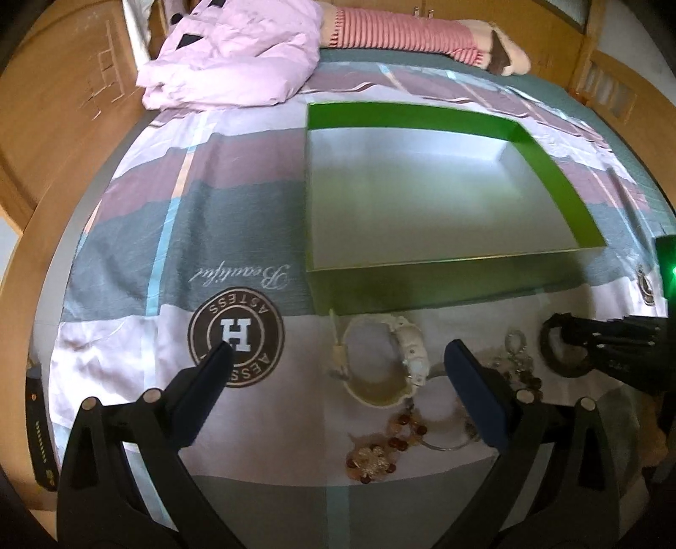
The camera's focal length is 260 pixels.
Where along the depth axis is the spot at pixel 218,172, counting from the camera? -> Estimated at 285 mm.
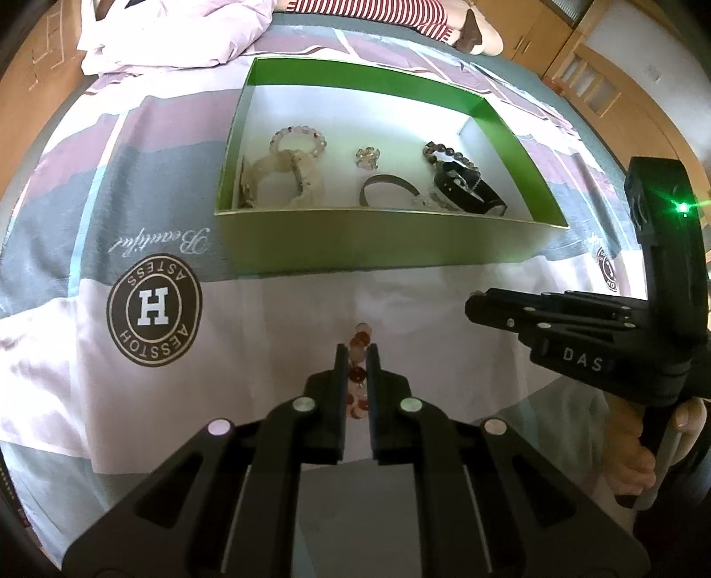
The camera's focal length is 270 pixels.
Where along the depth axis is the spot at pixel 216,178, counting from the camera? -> Estimated at 206 mm.
